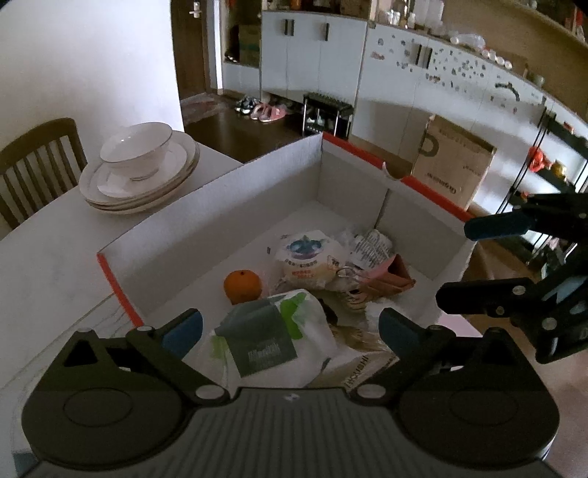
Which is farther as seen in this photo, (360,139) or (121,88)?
(360,139)

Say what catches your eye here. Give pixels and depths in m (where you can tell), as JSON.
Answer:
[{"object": "pink clip", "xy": [386, 279], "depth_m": 0.227}, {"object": "white box", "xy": [352, 172], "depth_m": 0.311}, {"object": "round packet", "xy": [312, 257], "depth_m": 0.254}, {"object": "bowl", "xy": [137, 152]}, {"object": "bench", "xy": [47, 250]}]

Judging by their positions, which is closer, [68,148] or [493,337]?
[493,337]

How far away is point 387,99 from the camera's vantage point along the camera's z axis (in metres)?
1.56

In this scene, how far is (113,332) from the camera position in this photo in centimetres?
24.3

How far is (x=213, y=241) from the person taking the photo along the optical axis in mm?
281

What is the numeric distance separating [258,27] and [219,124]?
0.97m

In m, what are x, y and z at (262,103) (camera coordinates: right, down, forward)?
(-0.260, -1.281, 2.254)

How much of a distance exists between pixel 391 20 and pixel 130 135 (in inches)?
70.10

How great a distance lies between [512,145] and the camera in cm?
112.9

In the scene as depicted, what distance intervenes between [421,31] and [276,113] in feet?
4.53

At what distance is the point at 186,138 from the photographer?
40.5cm

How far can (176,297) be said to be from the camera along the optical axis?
0.900 feet

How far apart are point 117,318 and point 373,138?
1.95 meters

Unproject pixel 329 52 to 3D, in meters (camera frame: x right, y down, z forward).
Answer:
(0.272, -1.382, 1.609)

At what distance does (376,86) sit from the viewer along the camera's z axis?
155.4cm

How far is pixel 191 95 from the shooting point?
254.7 cm

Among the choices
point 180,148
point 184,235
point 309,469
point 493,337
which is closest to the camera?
point 309,469
